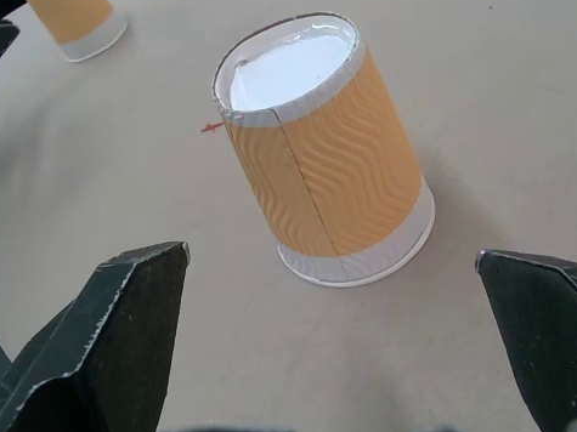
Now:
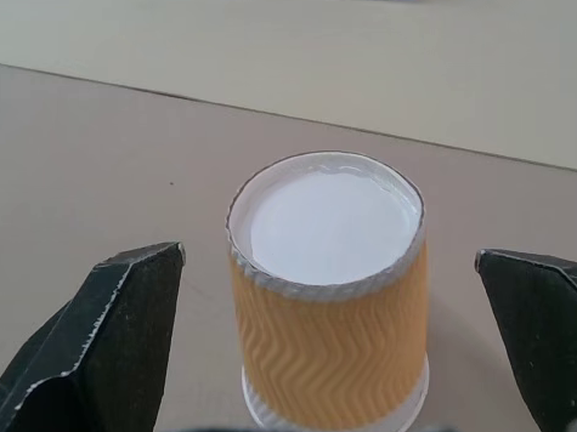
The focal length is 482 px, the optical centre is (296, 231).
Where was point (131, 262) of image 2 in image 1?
on the gripper
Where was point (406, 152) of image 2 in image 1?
out of view
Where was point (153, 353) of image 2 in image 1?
on the gripper
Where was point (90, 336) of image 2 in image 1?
on the gripper
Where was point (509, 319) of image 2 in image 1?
on the gripper
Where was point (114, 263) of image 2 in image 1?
on the gripper
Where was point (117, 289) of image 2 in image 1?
on the gripper
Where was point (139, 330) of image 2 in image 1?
on the gripper
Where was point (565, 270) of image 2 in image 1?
on the gripper
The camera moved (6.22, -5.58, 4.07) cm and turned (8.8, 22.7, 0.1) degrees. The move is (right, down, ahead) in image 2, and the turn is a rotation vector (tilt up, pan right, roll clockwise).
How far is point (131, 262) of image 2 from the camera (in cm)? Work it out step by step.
In image 1: it moves with the camera, so can't triangulate
Depth ≈ 7.7 cm
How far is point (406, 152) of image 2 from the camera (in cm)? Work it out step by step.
In image 1: out of view, so can't triangulate
Depth ≈ 28.4 cm
